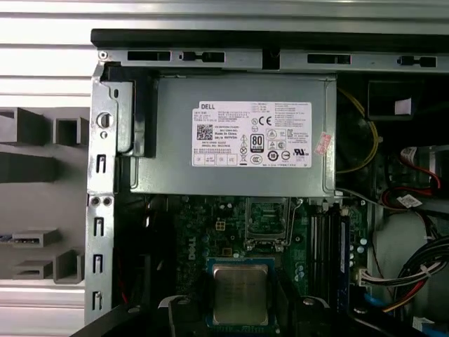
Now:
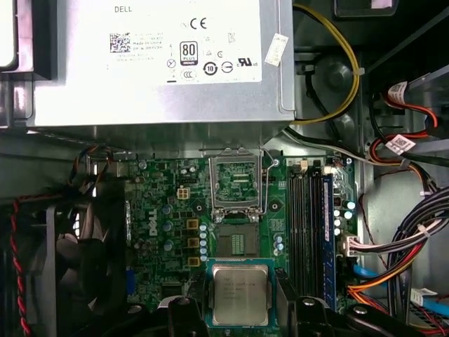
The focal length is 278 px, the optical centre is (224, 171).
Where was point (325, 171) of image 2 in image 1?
[343, 213]
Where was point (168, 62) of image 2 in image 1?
[241, 149]
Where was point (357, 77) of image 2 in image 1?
[376, 143]
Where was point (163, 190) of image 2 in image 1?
[202, 221]
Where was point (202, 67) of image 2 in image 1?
[267, 154]
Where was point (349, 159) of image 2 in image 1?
[363, 201]
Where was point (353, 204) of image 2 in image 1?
[365, 240]
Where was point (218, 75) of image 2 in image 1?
[278, 161]
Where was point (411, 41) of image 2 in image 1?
[421, 115]
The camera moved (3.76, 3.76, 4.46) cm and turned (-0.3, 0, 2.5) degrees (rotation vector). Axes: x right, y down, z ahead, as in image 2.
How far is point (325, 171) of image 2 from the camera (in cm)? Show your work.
In image 1: (343, 213)
Lens distortion: small
With the camera's turn undone = (343, 213) rotated by (0.3, 0, -2.5) degrees = (345, 206)
Parallax in y = 206 − 171 = 35 px
Pixels from centre = 206 − 171 = 35 px
Depth = (focal length × move down − pixels from centre × move ahead) / parallax = (278 × 3.76 − 35 × 4.46) / 35 = (1045.28 − 156.1) / 35 = 889.18 / 35 = 25.4 cm
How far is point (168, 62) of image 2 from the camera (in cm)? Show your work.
In image 1: (241, 149)
Lens distortion: small
With the camera's turn undone = (241, 149) rotated by (0.3, 0, -2.5) degrees = (240, 147)
Parallax in y = 147 − 62 = 85 px
Pixels from centre = 147 − 171 = -24 px
Depth = (focal length × move down − pixels from centre × move ahead) / parallax = (278 × 3.76 − (-24) × 4.46) / 85 = (1045.28 − (-107.04)) / 85 = 1152.32 / 85 = 13.6 cm
